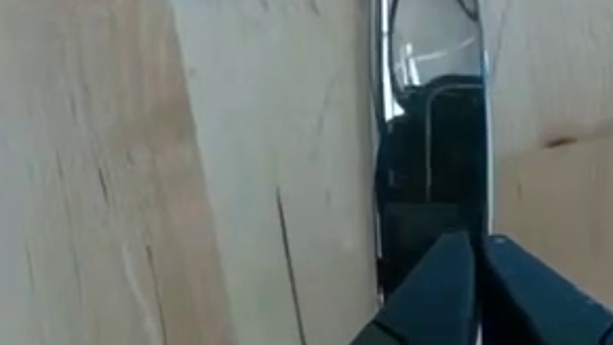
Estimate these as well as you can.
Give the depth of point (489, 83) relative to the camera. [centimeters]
Estimated at 8.0 centimeters.
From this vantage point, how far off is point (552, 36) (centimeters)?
7.8 centimeters or so.
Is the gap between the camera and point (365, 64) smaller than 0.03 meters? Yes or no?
No
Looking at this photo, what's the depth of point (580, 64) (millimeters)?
I'd say 77 millimeters.
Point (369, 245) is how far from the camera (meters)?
Roughly 0.084 meters.
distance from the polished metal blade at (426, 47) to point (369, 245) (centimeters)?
Straight line: 2.5 centimeters.
